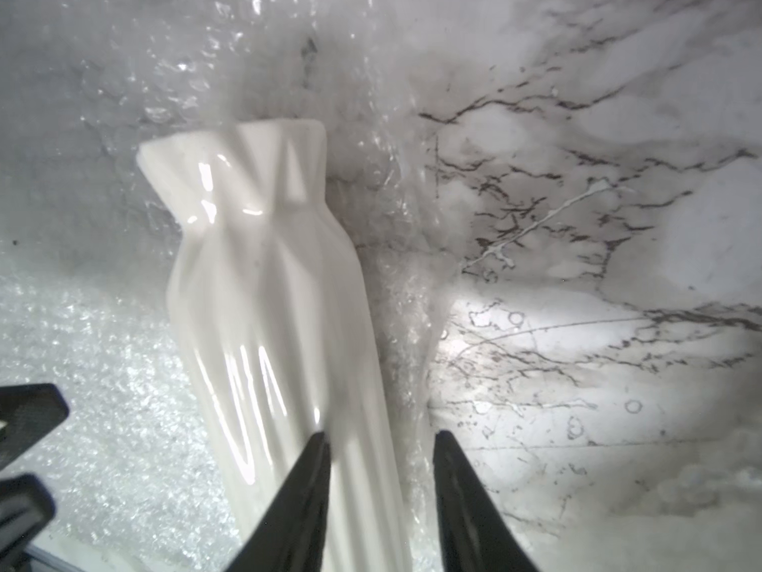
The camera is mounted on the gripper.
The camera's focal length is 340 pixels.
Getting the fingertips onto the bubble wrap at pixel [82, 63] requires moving 5.0 inches to the left, 3.7 inches up and 3.7 inches forward.
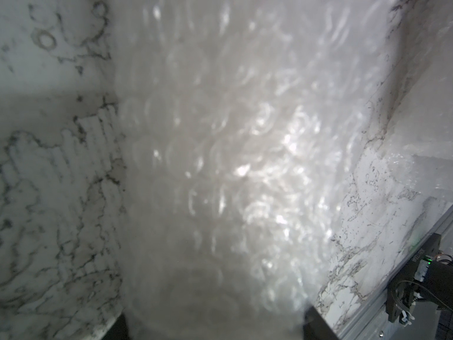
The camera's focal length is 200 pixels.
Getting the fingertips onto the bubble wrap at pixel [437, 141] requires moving 7.7 inches to the right, 1.5 inches up and 4.0 inches forward.
